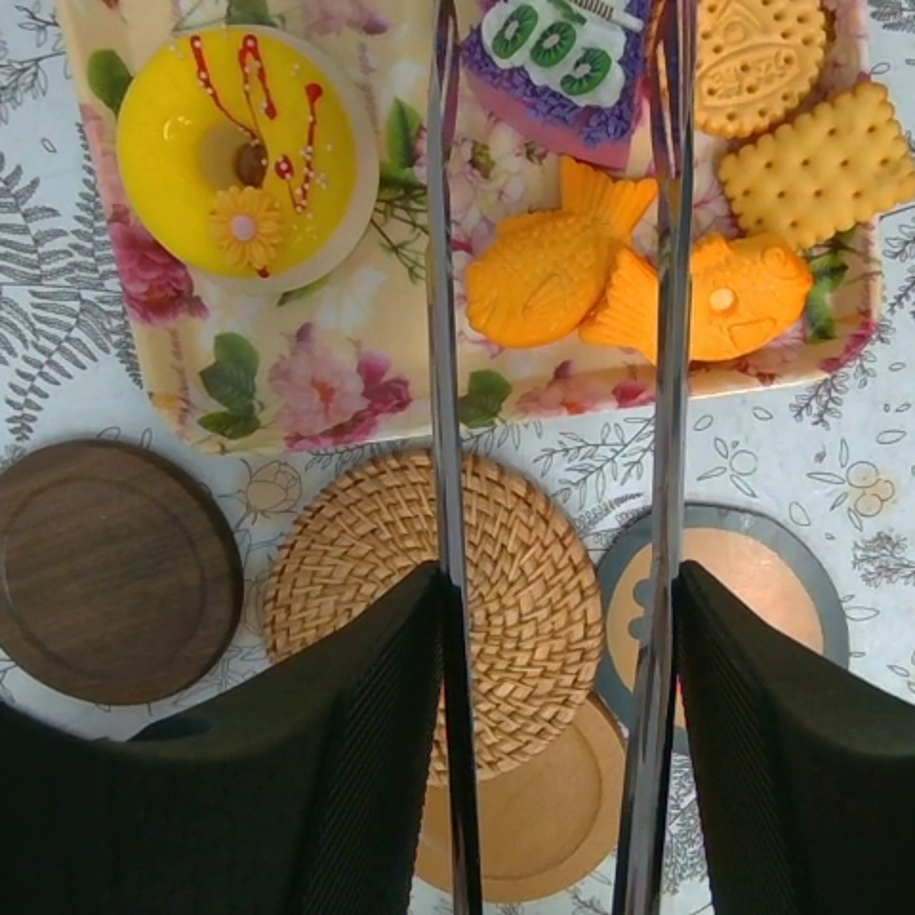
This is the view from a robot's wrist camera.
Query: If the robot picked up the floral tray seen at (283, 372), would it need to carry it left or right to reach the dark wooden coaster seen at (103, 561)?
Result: left
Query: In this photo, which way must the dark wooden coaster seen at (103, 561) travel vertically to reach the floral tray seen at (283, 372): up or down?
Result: up
